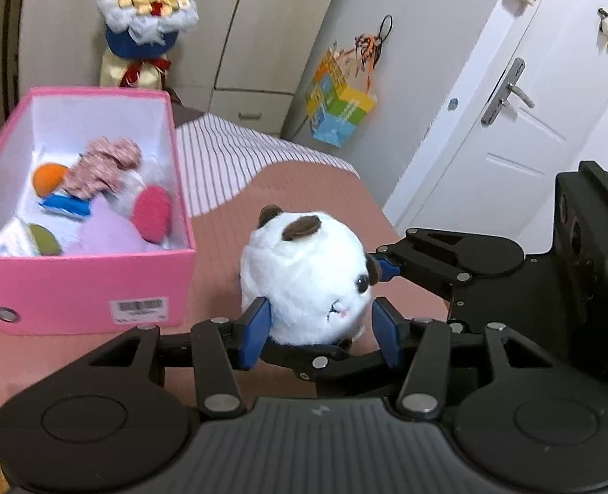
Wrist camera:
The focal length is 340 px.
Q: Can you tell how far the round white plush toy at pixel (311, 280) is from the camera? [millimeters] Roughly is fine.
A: 151mm
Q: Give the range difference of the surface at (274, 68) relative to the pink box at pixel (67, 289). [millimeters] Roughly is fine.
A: 911mm
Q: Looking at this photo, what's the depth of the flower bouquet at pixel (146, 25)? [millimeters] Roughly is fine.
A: 565mm
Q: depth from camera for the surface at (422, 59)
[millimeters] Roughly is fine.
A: 732mm
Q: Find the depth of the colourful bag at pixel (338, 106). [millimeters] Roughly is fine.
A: 862mm
